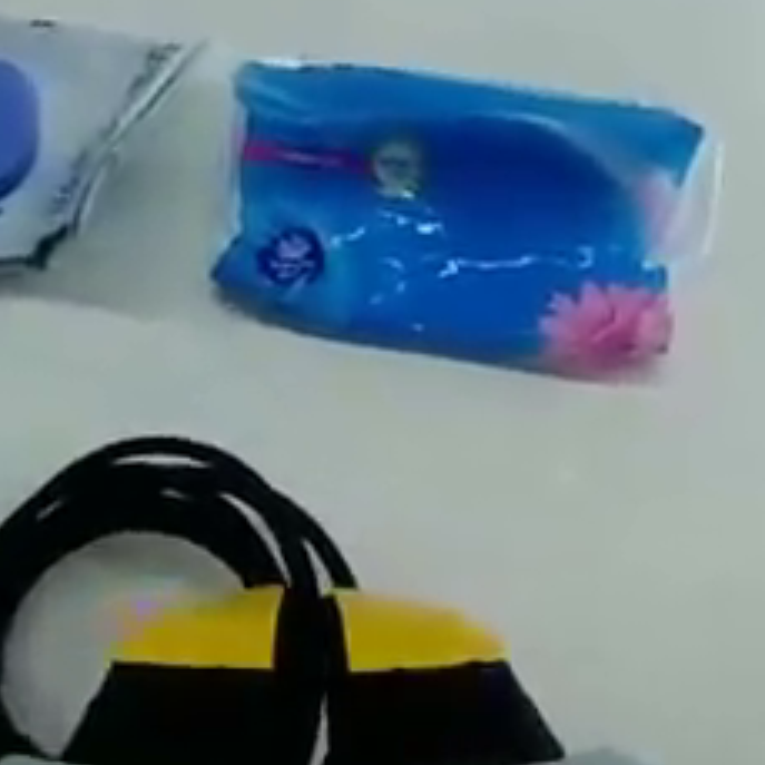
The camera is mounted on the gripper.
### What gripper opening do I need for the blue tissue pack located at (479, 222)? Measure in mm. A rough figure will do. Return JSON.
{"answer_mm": 76}

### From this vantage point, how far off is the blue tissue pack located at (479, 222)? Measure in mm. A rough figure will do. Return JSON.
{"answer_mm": 193}

